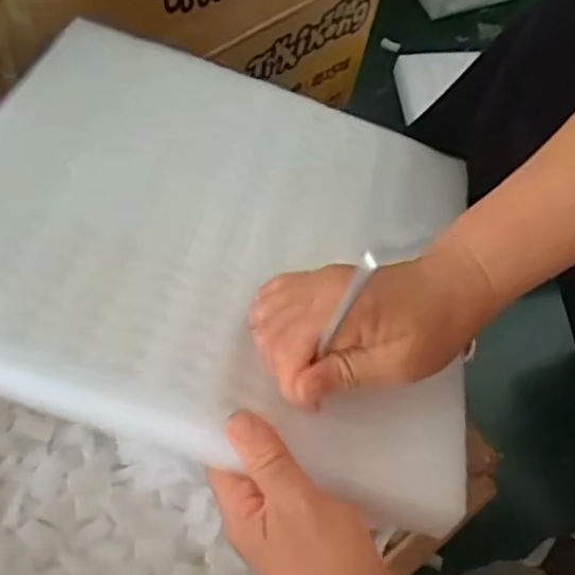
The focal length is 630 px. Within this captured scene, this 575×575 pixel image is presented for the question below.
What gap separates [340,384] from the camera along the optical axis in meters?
0.32

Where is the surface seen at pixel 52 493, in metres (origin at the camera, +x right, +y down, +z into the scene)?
(-0.161, 0.141, 0.408)

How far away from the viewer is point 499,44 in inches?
19.27

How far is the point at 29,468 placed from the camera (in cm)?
41.6

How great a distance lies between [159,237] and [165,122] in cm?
11.5

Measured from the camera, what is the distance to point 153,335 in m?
0.35

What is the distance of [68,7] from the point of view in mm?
527

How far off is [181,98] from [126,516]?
31.2 cm

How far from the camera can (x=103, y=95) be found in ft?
1.54

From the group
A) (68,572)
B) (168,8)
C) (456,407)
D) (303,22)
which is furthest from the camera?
(303,22)

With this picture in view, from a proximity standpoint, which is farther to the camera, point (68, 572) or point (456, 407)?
point (68, 572)

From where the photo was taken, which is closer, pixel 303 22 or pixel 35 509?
pixel 35 509

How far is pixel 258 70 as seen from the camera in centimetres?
74.7

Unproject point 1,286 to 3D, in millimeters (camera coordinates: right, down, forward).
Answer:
(-161, 0, 342)

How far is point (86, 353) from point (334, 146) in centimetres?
27.5

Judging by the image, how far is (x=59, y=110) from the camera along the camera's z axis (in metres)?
0.44

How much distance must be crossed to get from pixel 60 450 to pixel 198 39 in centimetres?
42.7

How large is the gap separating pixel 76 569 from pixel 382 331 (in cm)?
25.6

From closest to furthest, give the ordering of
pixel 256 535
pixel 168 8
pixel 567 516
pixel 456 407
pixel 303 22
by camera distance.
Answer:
pixel 256 535
pixel 456 407
pixel 168 8
pixel 303 22
pixel 567 516

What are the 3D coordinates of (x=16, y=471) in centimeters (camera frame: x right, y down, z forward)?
(-19.2, 13.0, 42.0)

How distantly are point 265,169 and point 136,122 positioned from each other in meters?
0.10

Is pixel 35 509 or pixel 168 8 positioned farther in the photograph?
pixel 168 8

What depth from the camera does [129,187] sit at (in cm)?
42.7
